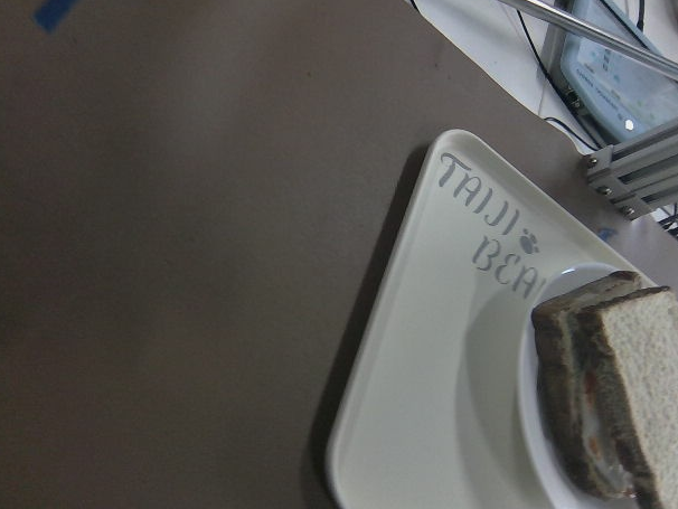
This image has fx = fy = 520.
<question>If I'm looking through this camera, how far away is the spot at (417, 374), in cm? A rough figure will do.</question>
<answer>31 cm</answer>
<question>Give me the depth of the spot at (399, 262). In cm, please. A rough figure will do.</question>
<answer>33 cm</answer>
<question>What depth would a depth sensor at the camera report for the spot at (6, 338), in cm? A rough figure will do.</question>
<answer>24 cm</answer>
<question>What is the depth value of the spot at (59, 294), in cm? A rough figure will do.</question>
<answer>25 cm</answer>
